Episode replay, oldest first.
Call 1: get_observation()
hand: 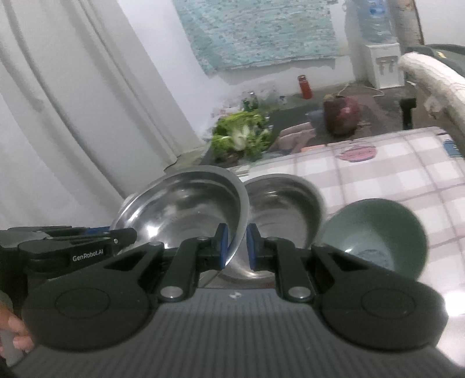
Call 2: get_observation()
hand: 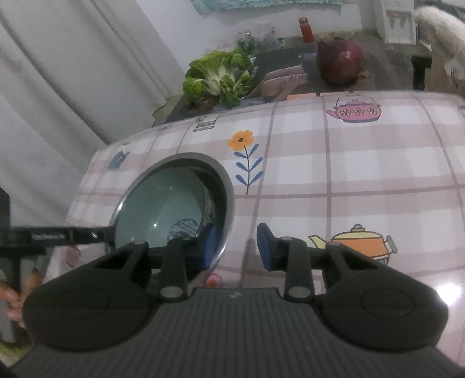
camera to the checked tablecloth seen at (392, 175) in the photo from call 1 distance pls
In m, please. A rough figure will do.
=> 0.27
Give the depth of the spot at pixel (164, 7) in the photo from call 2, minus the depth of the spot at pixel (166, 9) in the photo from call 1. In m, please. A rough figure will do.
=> -0.26
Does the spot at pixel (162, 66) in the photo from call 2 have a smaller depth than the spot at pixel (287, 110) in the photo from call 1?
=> no
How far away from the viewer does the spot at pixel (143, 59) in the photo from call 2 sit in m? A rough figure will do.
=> 1.35
